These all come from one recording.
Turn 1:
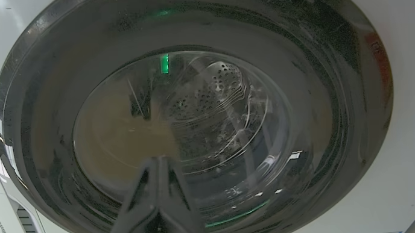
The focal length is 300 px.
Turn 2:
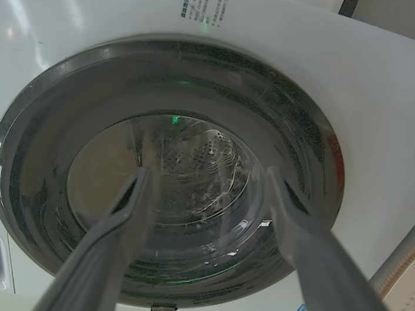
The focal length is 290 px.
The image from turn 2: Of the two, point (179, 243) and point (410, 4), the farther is point (410, 4).
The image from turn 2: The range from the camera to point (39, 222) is 0.425 m.
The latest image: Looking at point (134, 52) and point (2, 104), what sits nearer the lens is point (134, 52).
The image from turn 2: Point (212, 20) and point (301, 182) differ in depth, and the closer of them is point (212, 20).
